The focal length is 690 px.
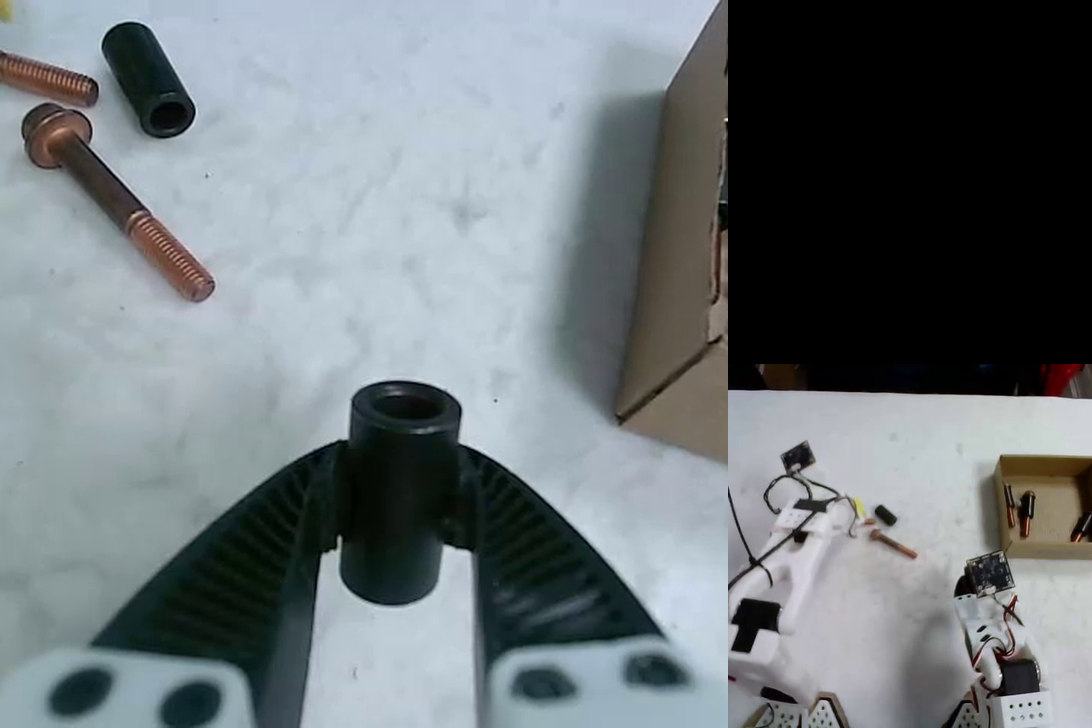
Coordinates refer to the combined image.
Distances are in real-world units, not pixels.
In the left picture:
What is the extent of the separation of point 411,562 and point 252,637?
4.6cm

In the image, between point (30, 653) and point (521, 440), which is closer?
point (30, 653)

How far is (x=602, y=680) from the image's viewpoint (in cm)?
7.5

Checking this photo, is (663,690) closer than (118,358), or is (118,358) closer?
(663,690)

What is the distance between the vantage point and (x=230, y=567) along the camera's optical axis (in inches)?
3.90

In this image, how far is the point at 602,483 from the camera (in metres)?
0.183

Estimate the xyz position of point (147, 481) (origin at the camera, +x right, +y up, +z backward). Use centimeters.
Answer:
(-5.4, -2.9, -17.7)

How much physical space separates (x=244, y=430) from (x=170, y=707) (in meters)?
0.114

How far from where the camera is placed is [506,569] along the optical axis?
96mm

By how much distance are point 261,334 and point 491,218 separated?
8.4cm

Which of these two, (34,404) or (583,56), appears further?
(583,56)

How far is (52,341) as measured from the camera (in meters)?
0.193

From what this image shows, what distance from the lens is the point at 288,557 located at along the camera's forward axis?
0.335 ft

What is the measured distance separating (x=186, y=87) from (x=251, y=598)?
0.198m

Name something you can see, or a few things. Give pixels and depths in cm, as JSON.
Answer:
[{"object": "cardboard box", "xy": [681, 227], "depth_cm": 19.2}]

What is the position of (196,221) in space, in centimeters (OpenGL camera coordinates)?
(-5.1, 4.4, -21.4)

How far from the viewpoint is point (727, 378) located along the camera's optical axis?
0.158 metres

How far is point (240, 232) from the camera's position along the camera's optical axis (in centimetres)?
21.3
